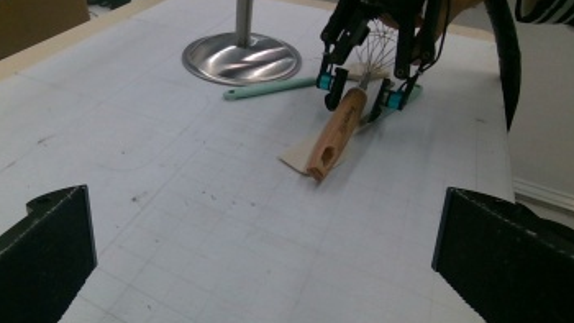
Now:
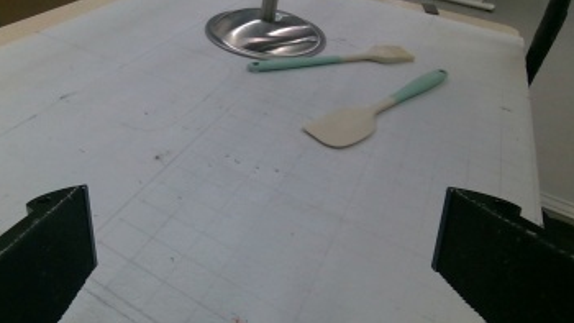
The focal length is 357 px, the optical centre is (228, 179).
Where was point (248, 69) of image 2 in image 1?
[224, 98]
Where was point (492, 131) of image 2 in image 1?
[467, 146]
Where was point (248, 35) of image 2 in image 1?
[224, 61]
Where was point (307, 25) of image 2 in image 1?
[282, 46]
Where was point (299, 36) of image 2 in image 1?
[274, 59]
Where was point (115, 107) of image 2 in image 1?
[92, 148]
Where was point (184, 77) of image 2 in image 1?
[161, 111]
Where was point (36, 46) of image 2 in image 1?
[14, 89]
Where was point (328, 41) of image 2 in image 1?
[304, 62]
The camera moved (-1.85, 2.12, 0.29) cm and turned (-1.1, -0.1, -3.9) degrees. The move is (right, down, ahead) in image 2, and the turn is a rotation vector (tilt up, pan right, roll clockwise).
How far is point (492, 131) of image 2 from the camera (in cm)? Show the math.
Match in image 1: (467, 146)
Lens distortion: small
With the camera's turn undone = (467, 146) rotated by (1.1, 0.1, 3.9) degrees = (470, 155)
Shift in y = 155 - 131 = 24 px
Pixels from centre = 155 - 179 = -24 px
Depth = (focal length · move down - pixels from centre · move ahead) / shift = (357 · 2.12 - (-24) · 0.29) / 24 = (756.84 - (-6.96)) / 24 = 763.8 / 24 = 31.8 cm
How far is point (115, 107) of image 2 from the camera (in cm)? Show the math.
Match in image 1: (92, 148)
Lens distortion: small
With the camera's turn undone = (92, 148) rotated by (1.1, 0.1, 3.9) degrees = (95, 132)
Shift in y = 132 - 107 = 25 px
Pixels from centre = 132 - 179 = -47 px
Depth = (focal length · move down - pixels from centre · move ahead) / shift = (357 · 2.12 - (-47) · 0.29) / 25 = (756.84 - (-13.63)) / 25 = 770.47 / 25 = 30.8 cm
